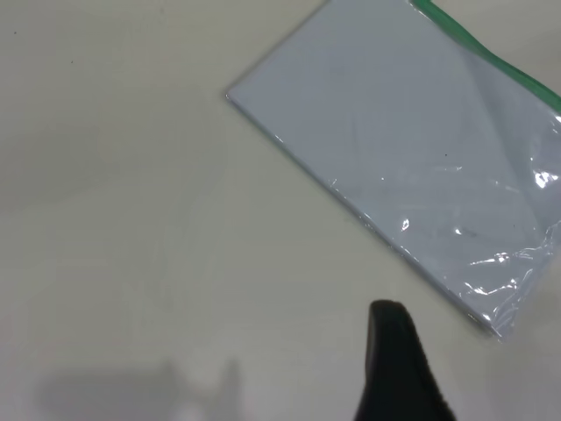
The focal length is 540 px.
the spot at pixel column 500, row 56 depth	54cm
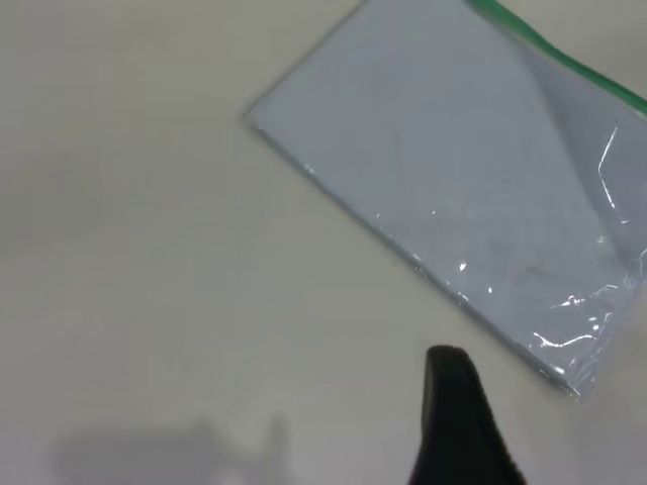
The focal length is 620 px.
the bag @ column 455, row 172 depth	48cm
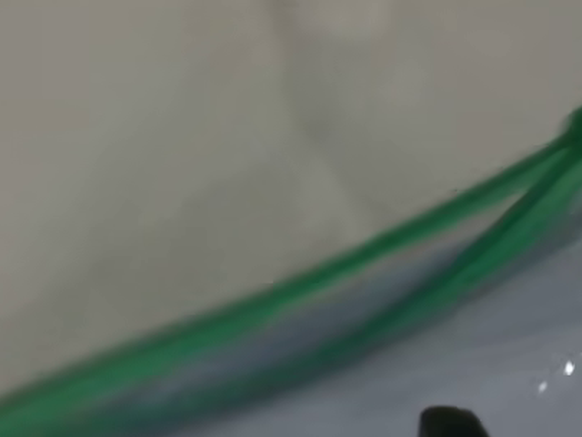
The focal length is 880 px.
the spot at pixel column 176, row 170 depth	30cm
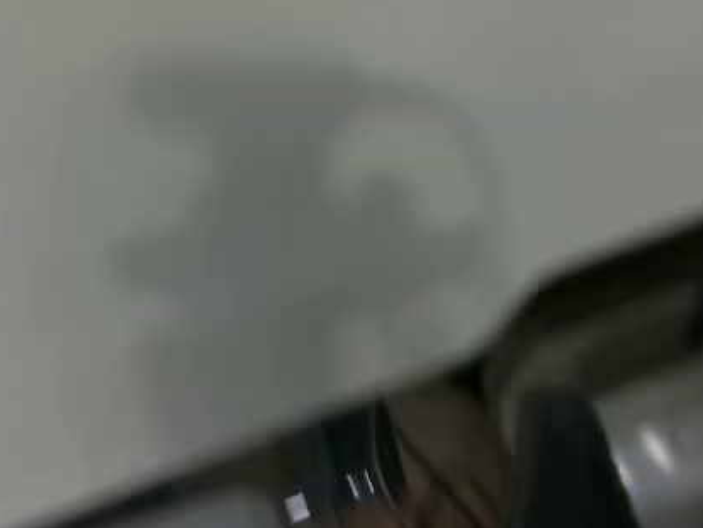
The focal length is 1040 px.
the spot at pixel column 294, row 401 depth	50cm
